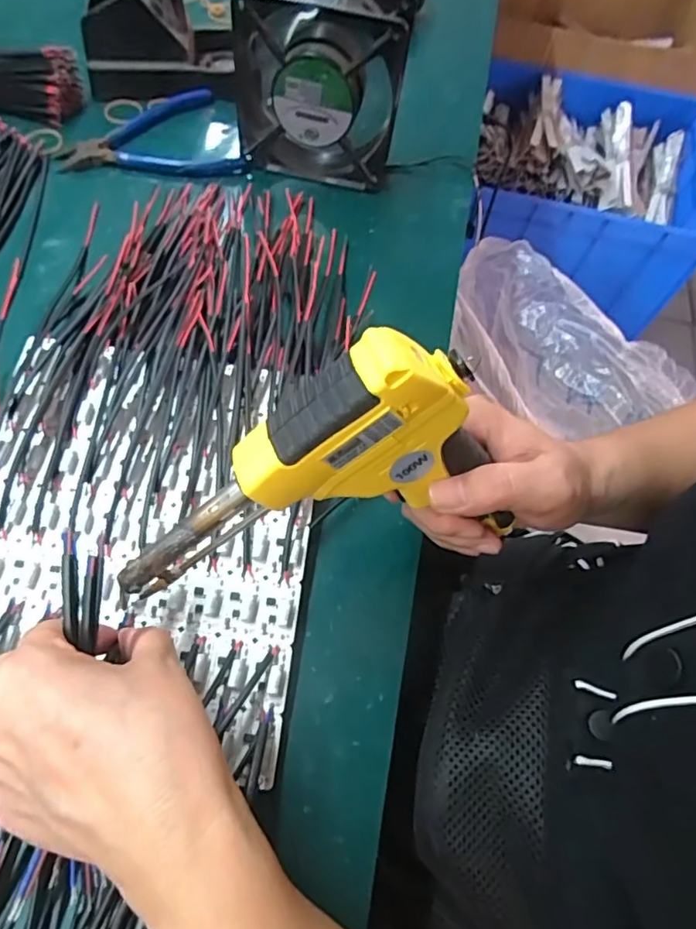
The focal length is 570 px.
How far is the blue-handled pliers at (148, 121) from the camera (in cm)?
47.5
